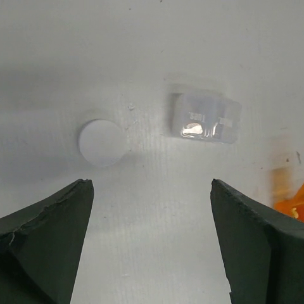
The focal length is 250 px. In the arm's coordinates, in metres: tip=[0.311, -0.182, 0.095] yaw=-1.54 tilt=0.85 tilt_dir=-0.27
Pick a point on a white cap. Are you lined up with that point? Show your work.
White cap: at (101, 142)
Where the gripper would land if lowered straight down: (123, 168)
Gap right in the picture ≈ -0.019 m
Gap up in the picture ≈ 0.023 m
Picture right, in the arm's axes = (cos(yaw), sin(yaw)) = (cos(-1.54), sin(-1.54)) = (0.031, -1.000)
Picture up, in the arm's axes = (-sin(yaw), cos(yaw)) = (1.000, 0.031)
Move = gap right · picture right + gap up · picture up = -0.019 · (0.031, -1.000) + 0.023 · (1.000, 0.031) = (0.022, 0.020) m
New position = tip + move = (0.311, -0.182) + (0.022, 0.020) = (0.333, -0.162) m
Length of the move = √(0.022² + 0.020²) = 0.030 m
Lined up (within 0.02 m)? 0.030 ≥ 0.02, so no
